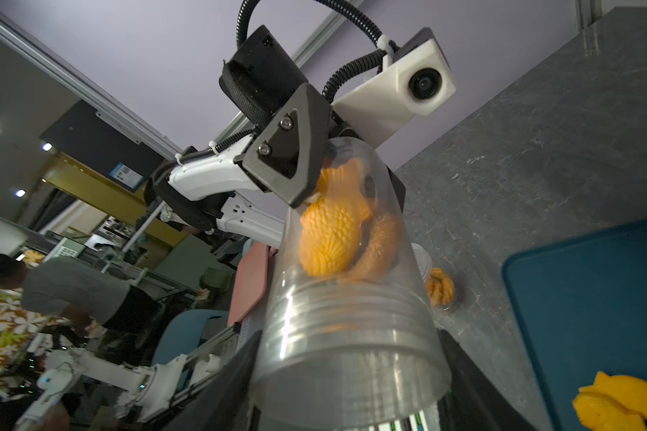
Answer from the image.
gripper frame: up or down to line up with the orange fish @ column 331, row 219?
Up.
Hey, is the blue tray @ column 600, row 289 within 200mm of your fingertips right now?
No.
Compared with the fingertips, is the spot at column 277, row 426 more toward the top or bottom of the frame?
Bottom.
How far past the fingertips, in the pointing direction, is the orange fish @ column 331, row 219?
2.7cm forward.
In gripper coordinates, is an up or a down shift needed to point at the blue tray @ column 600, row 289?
Down.
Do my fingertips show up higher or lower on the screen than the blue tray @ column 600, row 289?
Lower.
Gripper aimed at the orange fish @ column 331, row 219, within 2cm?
No.
